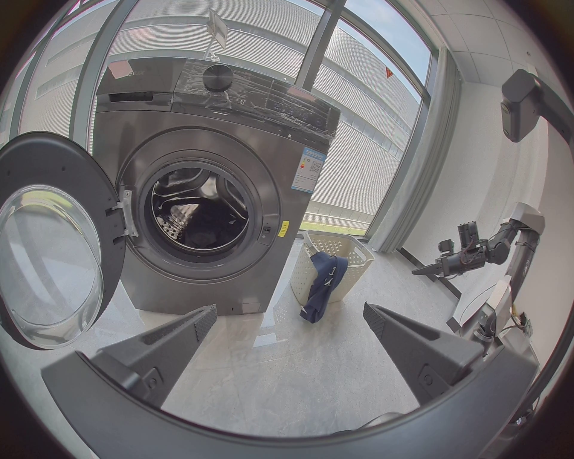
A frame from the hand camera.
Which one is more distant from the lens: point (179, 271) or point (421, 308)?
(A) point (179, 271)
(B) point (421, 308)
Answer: B
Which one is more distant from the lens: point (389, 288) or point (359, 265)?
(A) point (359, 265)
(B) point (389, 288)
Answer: B
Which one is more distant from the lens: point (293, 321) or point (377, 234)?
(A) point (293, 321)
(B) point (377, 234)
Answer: B
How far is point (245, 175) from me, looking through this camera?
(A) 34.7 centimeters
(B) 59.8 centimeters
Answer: A
